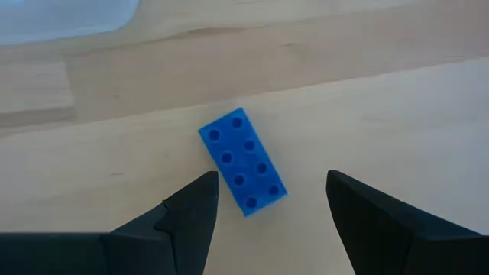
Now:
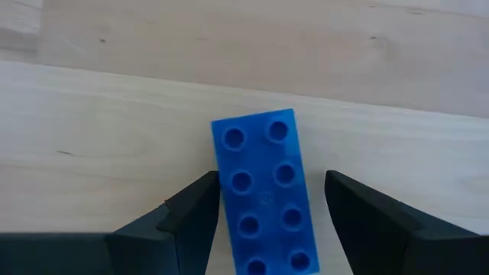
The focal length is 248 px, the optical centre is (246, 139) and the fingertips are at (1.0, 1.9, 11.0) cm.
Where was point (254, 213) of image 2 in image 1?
[239, 172]
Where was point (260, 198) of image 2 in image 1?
[239, 163]
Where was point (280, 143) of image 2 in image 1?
[241, 129]
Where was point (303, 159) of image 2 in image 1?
[257, 134]
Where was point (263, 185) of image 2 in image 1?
[239, 155]
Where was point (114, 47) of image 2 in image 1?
[123, 99]
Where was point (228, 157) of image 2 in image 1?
[214, 147]
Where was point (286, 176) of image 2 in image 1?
[250, 145]
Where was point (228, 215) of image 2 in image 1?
[225, 178]
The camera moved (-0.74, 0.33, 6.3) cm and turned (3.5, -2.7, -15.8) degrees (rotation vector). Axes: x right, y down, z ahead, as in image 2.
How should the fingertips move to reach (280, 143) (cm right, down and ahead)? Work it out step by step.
Match in image 1: (241, 129)
Lens distortion: small
Corrected for the turn = (241, 129) rotated by (-3.5, 2.7, 15.8) degrees = (253, 145)
Disparity in x = 253 - 280 = -27 px
Pixels from centre = 253 - 246 = 7 px
Depth = (focal length * move right - pixels from centre * move ahead) / disparity = (248 * (-0.74) - 7 * 6.3) / (-27) = (-183.52 - 44.1) / (-27) = -227.62 / (-27) = 8.4 cm
Right of the camera = (x - centre x) * depth / focal length = (280 - 246) * 8.4 / 248 = 1.2 cm
Down from the camera = (y - centre y) * depth / focal length = (143 - 139) * 8.4 / 248 = 0.1 cm
Offset = (right, down, depth) - fingertips = (1.2, 0.1, 8.4) - (1.0, 1.9, 11.0) = (0.2, -1.8, -2.6) cm
Between the fingers? no
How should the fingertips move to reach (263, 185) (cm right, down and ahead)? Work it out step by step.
Match in image 1: (239, 155)
Lens distortion: small, but the point shifts too little to triangulate reliably
Depth by eye ~ 9.1 cm
Right of the camera = (x - centre x) * depth / focal length = (263 - 246) * 9.1 / 248 = 0.6 cm
Down from the camera = (y - centre y) * depth / focal length = (185 - 139) * 9.1 / 248 = 1.7 cm
Offset = (right, down, depth) - fingertips = (0.6, 1.7, 9.1) - (1.0, 1.9, 11.0) = (-0.4, -0.2, -1.9) cm
Between the fingers? yes
